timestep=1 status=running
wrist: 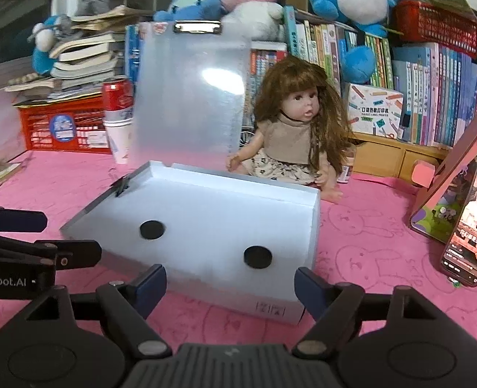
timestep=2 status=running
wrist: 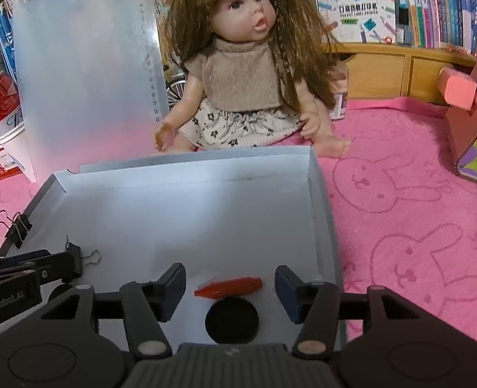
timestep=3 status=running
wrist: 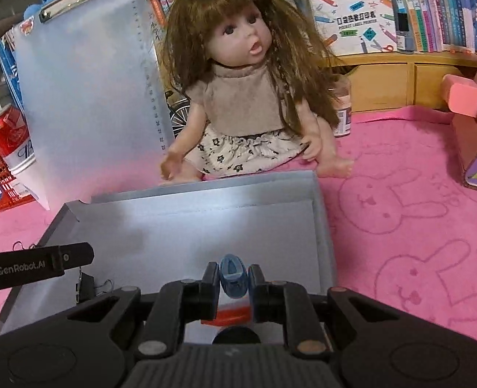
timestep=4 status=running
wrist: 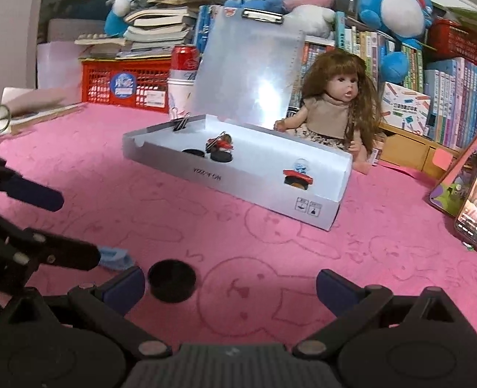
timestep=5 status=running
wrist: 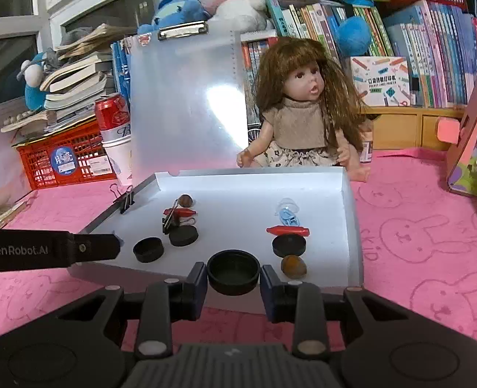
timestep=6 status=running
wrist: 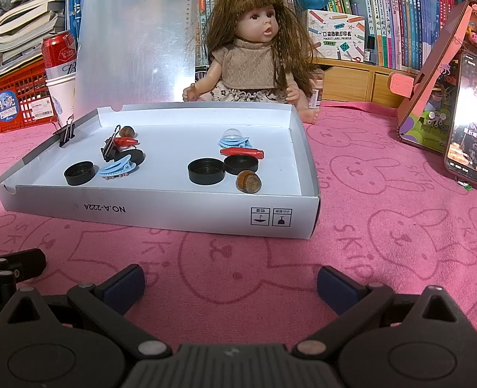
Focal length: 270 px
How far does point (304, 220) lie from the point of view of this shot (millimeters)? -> 175 mm.
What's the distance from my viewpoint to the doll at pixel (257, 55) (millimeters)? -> 388 mm.
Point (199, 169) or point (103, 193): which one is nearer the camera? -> Point (103, 193).
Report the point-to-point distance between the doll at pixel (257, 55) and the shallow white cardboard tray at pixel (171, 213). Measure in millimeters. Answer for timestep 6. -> 318 mm.
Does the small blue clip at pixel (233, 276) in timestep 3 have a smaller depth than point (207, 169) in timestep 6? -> Yes.
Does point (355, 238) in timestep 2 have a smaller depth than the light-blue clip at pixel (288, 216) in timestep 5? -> Yes.
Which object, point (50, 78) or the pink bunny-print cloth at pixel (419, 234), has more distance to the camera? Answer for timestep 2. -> Point (50, 78).
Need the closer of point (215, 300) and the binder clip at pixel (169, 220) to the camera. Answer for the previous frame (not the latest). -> Point (215, 300).
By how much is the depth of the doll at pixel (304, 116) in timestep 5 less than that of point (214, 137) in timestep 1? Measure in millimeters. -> 97 mm.
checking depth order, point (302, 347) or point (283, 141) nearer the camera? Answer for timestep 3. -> Point (302, 347).
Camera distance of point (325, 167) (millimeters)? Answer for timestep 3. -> 267 mm.
